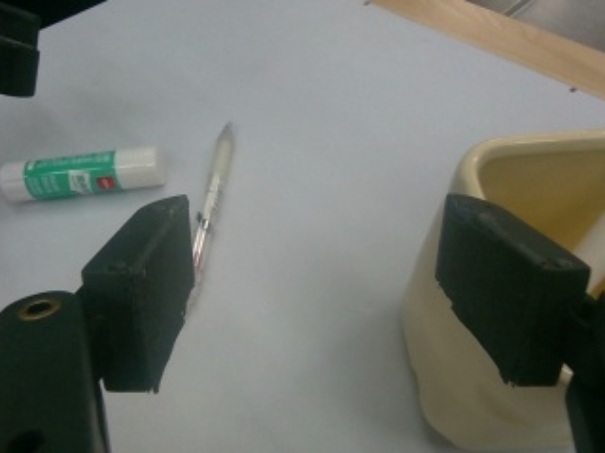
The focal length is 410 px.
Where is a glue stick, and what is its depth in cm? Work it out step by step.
Location: (103, 172)
Endpoints: (0, 184), (164, 165)
Size in pixels = √((164 - 0)² + (184 - 165)²) = 165 px
Actual size ≈ 10.0 cm
Distance = focal length · actual size / size in pixels = 410 · 10.0 / 165 = 24.8 cm
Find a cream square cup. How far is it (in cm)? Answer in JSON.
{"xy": [553, 176], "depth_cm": 14.4}
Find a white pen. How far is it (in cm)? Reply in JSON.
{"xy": [224, 146], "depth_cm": 28.0}
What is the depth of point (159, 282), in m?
0.081
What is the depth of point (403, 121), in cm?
29.6
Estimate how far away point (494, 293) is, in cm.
8.3
